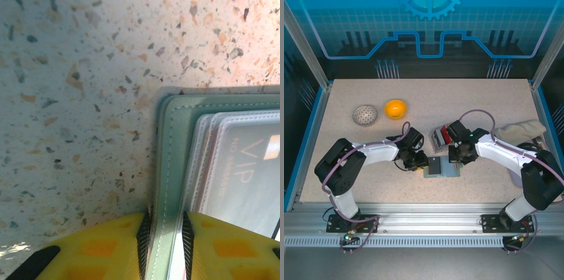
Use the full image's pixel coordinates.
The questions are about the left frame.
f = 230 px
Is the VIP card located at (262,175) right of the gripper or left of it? right
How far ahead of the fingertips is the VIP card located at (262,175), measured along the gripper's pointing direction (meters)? about 0.021 meters
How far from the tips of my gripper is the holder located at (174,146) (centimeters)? about 3.5 centimeters
